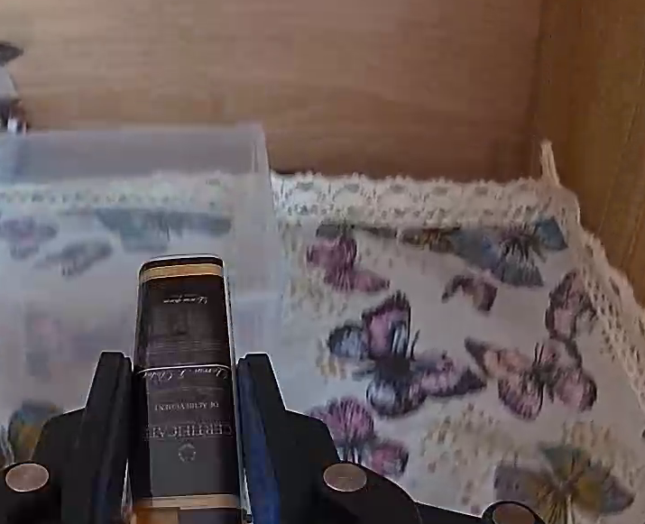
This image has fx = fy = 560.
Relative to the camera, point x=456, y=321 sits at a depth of 30.3 centimeters.
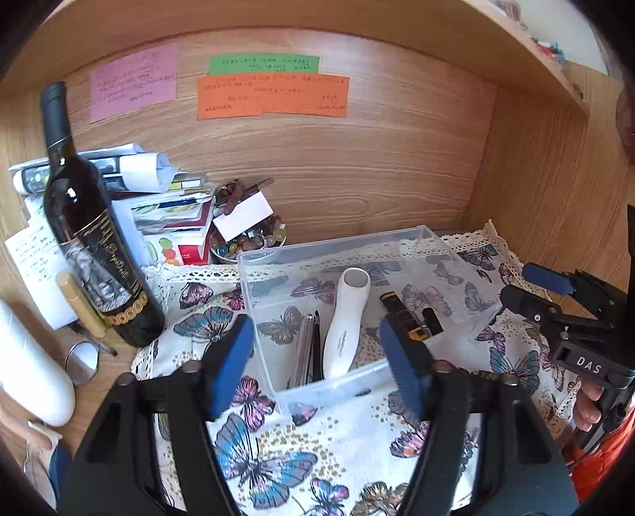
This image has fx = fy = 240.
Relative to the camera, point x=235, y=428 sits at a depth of 16.6 centimeters.
